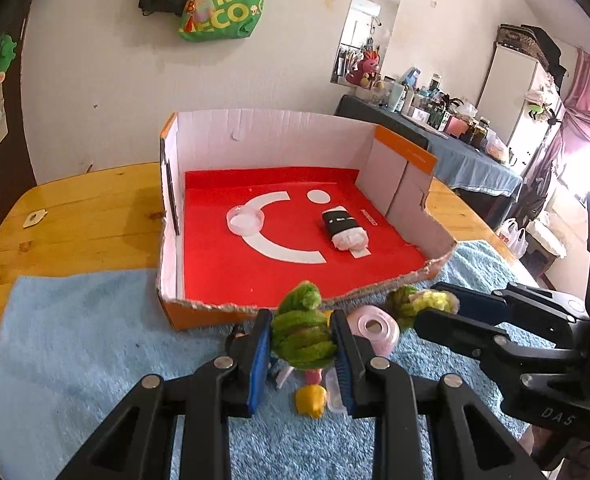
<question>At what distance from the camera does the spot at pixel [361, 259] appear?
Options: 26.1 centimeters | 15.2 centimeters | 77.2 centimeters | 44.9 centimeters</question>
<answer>26.1 centimeters</answer>
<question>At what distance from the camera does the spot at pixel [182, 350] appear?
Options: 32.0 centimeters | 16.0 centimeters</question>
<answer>16.0 centimeters</answer>
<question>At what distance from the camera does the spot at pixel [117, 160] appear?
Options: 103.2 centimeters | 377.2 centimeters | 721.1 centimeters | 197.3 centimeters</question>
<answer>103.2 centimeters</answer>
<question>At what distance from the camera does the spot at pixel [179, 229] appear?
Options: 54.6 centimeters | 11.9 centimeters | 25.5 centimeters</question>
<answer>25.5 centimeters</answer>
